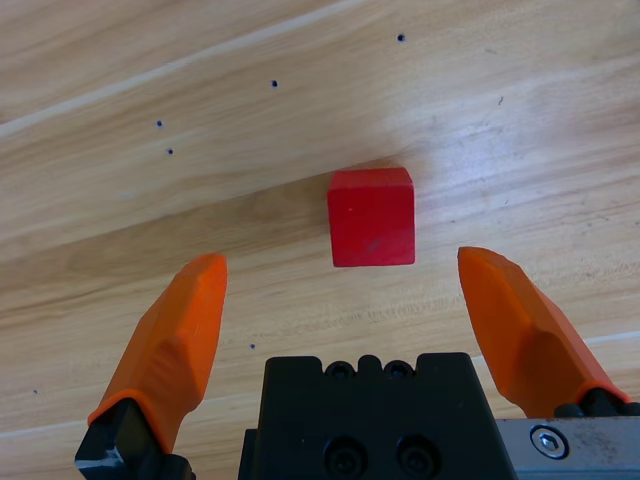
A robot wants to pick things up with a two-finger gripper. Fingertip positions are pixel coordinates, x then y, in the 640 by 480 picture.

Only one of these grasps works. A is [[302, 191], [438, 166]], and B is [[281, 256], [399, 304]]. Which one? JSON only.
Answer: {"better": "A", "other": "misses"}

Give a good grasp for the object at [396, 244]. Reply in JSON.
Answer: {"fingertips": [[314, 212], [430, 206]]}

